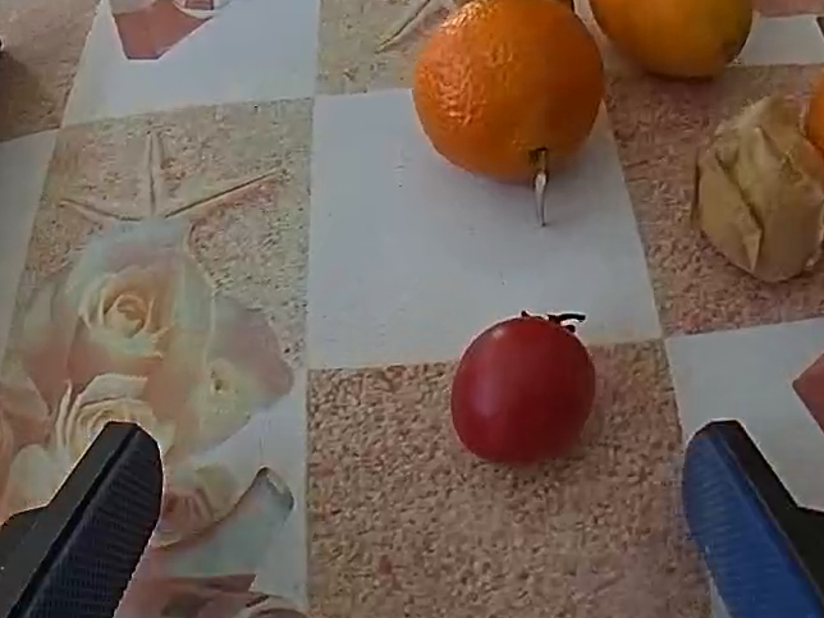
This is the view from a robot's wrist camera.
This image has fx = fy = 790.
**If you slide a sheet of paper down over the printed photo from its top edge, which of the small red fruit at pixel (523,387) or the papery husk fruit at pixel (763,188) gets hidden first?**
the papery husk fruit

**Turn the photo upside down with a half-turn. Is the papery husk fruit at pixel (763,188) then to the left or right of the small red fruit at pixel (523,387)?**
left

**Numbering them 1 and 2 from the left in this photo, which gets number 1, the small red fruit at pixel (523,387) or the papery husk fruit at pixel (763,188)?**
the small red fruit

